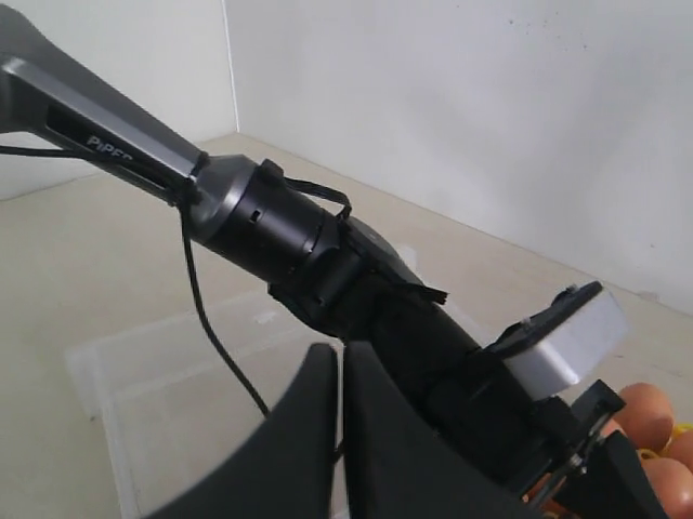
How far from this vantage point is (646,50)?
545 millimetres

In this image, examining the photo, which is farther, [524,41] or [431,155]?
[431,155]

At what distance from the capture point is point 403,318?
28.8 cm

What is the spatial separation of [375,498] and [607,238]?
0.66m

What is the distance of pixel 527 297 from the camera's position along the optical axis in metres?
0.65

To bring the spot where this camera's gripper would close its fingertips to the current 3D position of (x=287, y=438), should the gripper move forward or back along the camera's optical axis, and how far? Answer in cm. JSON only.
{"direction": "back", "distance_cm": 4.1}

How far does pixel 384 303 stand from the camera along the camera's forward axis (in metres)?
0.30

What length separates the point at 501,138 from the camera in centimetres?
69.4

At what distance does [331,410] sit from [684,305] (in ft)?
2.13

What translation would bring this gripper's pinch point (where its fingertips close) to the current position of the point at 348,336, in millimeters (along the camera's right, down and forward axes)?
(3, 25, 185)

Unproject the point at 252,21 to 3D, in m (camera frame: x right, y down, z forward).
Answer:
(-0.163, -0.387, 0.963)

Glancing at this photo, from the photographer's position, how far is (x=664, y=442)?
40.6 cm

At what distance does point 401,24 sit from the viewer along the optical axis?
742 mm

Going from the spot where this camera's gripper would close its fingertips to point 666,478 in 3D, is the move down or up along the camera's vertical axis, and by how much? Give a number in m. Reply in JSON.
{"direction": "down", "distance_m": 0.124}

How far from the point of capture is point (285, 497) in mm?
64

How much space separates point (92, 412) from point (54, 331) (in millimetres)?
141

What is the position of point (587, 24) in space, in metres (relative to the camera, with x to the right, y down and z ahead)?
(0.260, -0.227, 0.575)

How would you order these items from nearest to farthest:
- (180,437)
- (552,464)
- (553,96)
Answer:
1. (552,464)
2. (180,437)
3. (553,96)

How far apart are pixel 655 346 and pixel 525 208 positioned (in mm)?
224

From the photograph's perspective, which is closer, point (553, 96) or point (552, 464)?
point (552, 464)

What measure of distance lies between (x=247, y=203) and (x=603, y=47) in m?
0.47

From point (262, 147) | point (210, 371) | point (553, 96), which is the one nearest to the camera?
point (210, 371)

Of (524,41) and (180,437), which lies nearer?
(180,437)

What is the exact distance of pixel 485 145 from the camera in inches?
28.13

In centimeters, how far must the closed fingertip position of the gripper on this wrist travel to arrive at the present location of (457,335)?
17.5

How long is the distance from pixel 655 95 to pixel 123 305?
62.2 centimetres

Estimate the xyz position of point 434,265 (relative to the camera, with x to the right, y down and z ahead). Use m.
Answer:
(0.120, 0.038, 0.704)
